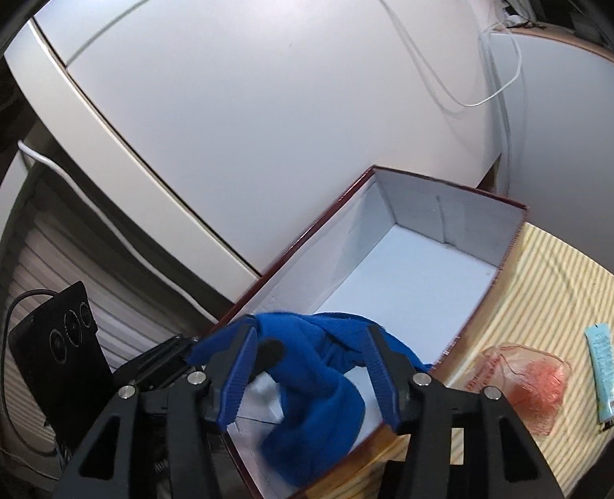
Is the spot at (392, 382) in excess of 6 inches from the lens? no
Is the spot at (348, 348) in excess of 20 inches from the lens? no
Is the spot at (205, 68) in excess of 15 inches from the lens? no
Is the spot at (514, 206) in excess of 13 inches from the lens? no
Is the spot at (238, 126) in excess of 3.1 inches from the lens? yes
Is the spot at (290, 271) in excess of 6 inches from the lens? yes
